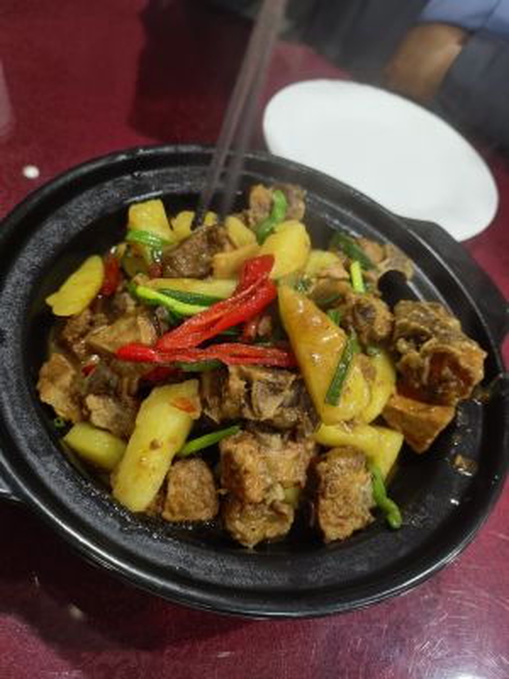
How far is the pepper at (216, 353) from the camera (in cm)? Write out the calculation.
Edge pixels: (116, 351), (293, 357)
True size ≈ 8.6 cm
Apparent size = √((293 − 116)² + (357 − 351)²) = 177 px
Focal length ≈ 530 px
Distance from the camera = focal length × true size ÷ apparent size = 530 × 8.6 ÷ 177 = 25.8 cm
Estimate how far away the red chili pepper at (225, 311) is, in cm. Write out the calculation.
Edge pixels: (166, 351), (273, 257)
True size ≈ 7.4 cm
Apparent size = √((273 − 166)² + (351 − 257)²) = 142 px
Distance from the camera = focal length × true size ÷ apparent size = 530 × 7.4 ÷ 142 = 27.6 cm
